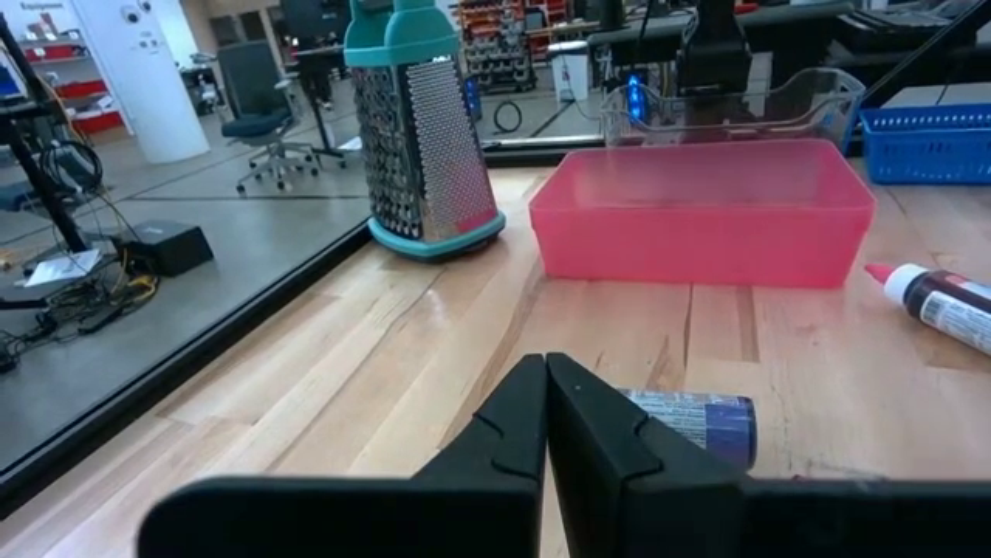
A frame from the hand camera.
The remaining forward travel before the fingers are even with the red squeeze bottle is 18.2 centimetres.
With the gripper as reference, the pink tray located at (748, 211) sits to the right.
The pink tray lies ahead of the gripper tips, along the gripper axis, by 24.7 centimetres.
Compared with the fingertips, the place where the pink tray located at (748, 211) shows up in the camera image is higher.
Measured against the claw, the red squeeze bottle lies right.
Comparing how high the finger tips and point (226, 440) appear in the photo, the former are higher.
